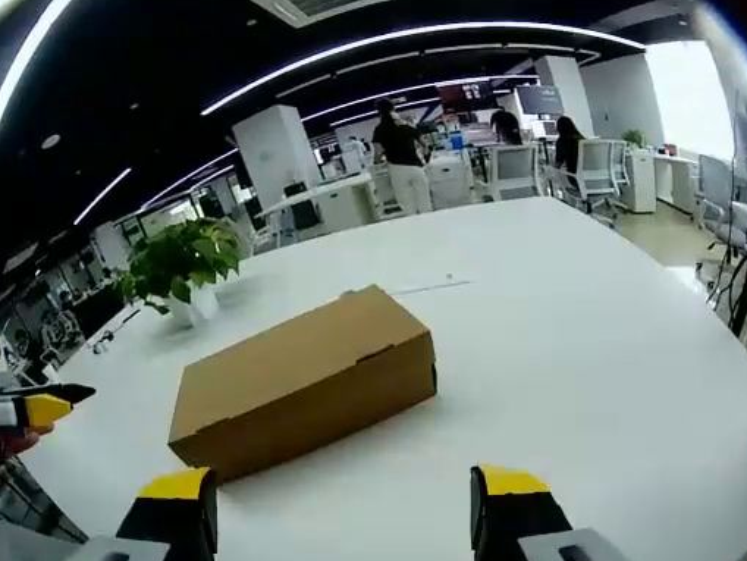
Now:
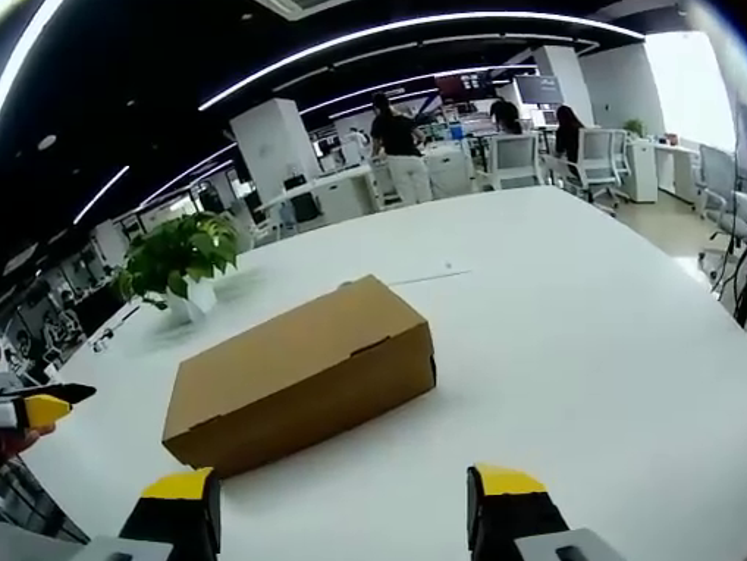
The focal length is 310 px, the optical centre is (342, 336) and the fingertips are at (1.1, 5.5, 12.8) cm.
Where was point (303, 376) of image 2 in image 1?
[309, 381]
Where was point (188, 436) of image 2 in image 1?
[194, 439]
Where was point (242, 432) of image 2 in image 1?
[247, 435]
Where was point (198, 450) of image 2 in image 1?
[203, 452]
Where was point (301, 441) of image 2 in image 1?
[305, 445]
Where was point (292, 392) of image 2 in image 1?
[298, 397]
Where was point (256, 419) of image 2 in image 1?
[261, 422]
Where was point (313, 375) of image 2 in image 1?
[319, 380]
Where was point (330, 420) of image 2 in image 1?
[334, 425]
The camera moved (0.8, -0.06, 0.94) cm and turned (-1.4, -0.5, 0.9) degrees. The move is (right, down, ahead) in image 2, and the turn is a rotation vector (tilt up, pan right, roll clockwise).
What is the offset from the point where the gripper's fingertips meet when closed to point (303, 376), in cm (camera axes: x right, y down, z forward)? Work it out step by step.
Match in image 1: (309, 381)
Lens distortion: small
Without the rotation = (309, 381) rotated by (1.4, 0.5, -0.9) degrees = (312, 374)
Disparity in x = 312 − 303 = 9 px, too small to triangulate
Depth ≈ 28.2 cm
Right of the camera = (x − centre x) × depth ÷ focal length = (303 − 342) × 28.2 ÷ 310 = -3.5 cm
Down from the camera = (y − centre y) × depth ÷ focal length = (376 − 336) × 28.2 ÷ 310 = 3.6 cm
Offset = (right, down, depth) − fingertips = (-3.5, 3.6, 28.2) − (1.1, 5.5, 12.8) = (-4.6, -1.9, 15.4) cm
If I closed now, would that point be between the fingertips? no
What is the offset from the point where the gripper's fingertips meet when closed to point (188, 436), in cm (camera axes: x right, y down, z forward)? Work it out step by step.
Match in image 1: (194, 439)
Lens distortion: too large to triangulate
Depth ≈ 27.5 cm
Right of the camera ≈ -15.6 cm
Down from the camera ≈ 10.2 cm
Offset = (right, down, depth) − fingertips = (-15.6, 10.2, 27.5) − (1.1, 5.5, 12.8) = (-16.7, 4.7, 14.7) cm
If I closed now, would that point be between the fingertips? no
